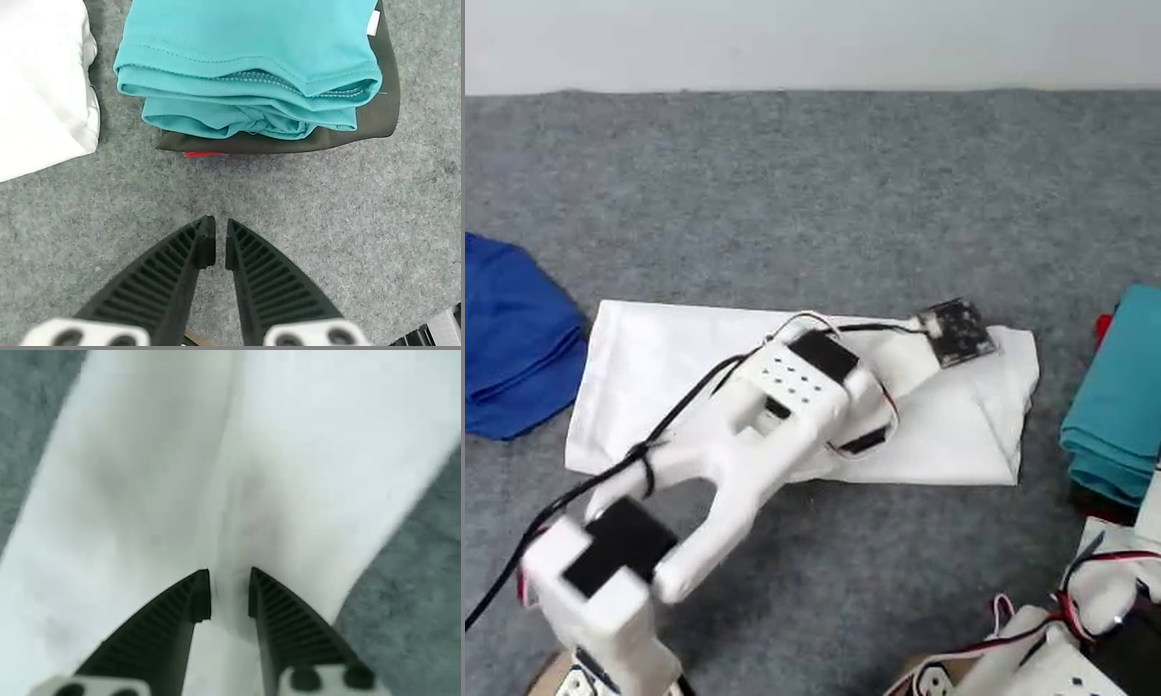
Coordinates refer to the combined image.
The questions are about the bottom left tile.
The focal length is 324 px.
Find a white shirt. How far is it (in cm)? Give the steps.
Pixel: (144, 459)
Endpoints: (17, 523), (398, 523)
Size in pixels = 398 - 17 = 381 px
Actual size ≈ 17.4 cm
Depth = focal length × actual size / size in pixels = 324 × 17.4 / 381 = 14.8 cm
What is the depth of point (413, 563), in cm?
13.7
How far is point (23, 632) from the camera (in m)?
0.17
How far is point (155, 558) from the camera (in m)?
0.15
